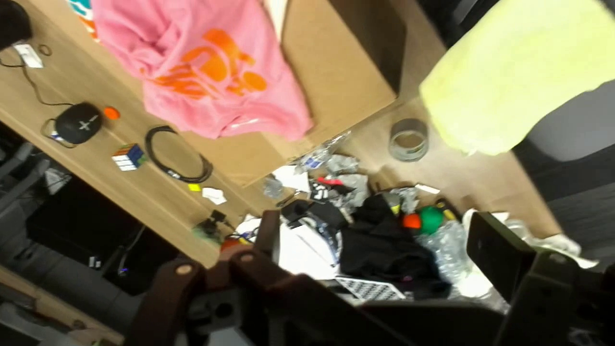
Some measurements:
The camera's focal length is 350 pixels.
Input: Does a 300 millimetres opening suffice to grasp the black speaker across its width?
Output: Yes.
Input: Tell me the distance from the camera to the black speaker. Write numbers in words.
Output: Nine hundred sixty-nine millimetres.
